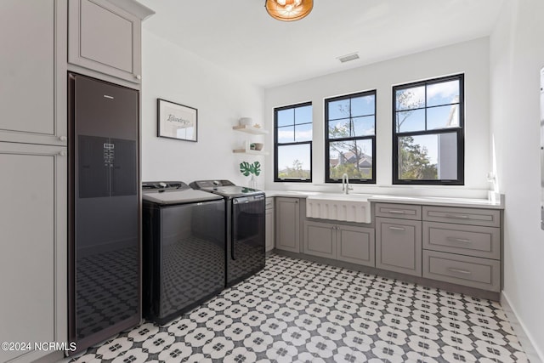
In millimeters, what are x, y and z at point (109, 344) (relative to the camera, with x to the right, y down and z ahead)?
(-1127, 1130, 1768)

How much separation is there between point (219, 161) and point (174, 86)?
1.09 m

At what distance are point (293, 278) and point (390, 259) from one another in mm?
1096

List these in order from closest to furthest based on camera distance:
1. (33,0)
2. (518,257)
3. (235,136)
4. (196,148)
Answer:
(33,0) → (518,257) → (196,148) → (235,136)

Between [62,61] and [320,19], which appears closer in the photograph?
[62,61]

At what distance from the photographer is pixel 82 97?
5.36ft

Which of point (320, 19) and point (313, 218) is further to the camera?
point (313, 218)

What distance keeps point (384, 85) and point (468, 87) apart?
3.03ft

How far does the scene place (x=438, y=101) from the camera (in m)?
3.14

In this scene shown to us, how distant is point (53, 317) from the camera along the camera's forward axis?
1554mm

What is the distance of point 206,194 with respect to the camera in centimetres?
251

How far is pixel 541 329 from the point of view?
1.47 metres

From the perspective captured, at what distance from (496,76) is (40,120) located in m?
3.71

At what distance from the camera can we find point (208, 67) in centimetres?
340

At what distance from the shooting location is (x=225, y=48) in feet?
10.0

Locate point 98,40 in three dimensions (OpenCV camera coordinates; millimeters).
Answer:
(-1162, -943, 1706)

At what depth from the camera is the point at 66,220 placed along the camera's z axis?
5.22ft

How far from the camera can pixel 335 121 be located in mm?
3928

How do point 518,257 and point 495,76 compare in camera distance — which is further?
point 495,76

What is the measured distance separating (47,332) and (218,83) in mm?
3105

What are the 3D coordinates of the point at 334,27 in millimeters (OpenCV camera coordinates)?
(631, -1554, 2578)

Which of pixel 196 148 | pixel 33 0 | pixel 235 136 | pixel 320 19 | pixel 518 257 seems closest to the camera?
pixel 33 0

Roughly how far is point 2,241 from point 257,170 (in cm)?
303
